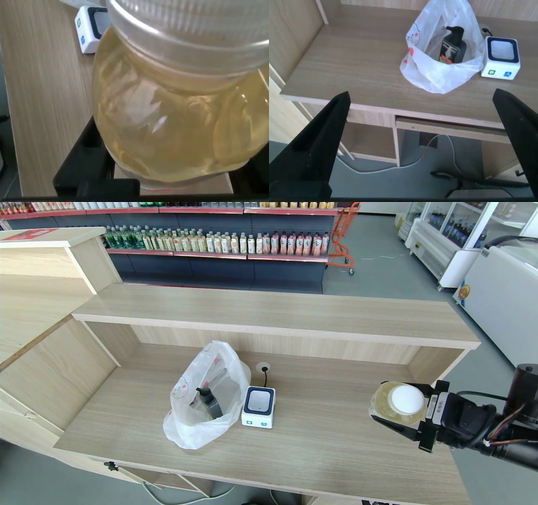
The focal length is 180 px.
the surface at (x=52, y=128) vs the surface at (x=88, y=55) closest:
surface at (x=52, y=128)
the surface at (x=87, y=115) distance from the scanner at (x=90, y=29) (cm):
18.6
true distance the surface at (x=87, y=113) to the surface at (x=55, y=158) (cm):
10.7
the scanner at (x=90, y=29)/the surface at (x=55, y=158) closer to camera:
surface at (x=55, y=158)
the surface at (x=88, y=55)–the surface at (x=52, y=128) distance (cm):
18.4
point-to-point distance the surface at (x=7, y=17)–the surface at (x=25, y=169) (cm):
30.2
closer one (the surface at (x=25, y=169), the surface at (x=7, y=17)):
surface at (x=25, y=169)
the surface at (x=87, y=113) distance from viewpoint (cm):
40.5
